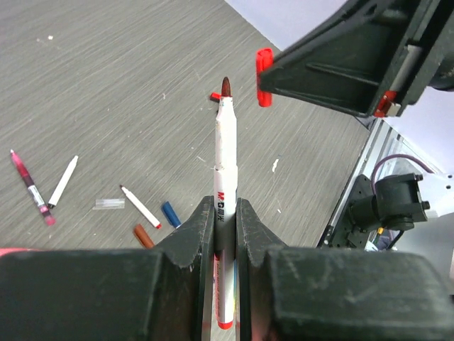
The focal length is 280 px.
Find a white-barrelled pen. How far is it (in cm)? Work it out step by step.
Location: (67, 175)
Edges: (49, 208), (77, 155)
Size in the image = sqrt((77 - 49)**2 + (208 - 155)**2) = 60 px
Real size ~ 8.4 cm
Depth = focal length * real size / size in the image = 280 * 8.4 / 60 = 39.2 cm
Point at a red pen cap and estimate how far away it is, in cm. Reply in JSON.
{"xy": [264, 56], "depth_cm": 19.7}
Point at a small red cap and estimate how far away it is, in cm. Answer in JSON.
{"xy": [224, 325], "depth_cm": 15.0}
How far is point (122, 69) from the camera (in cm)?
50.0
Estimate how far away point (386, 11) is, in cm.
16.0
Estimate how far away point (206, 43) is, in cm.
60.0
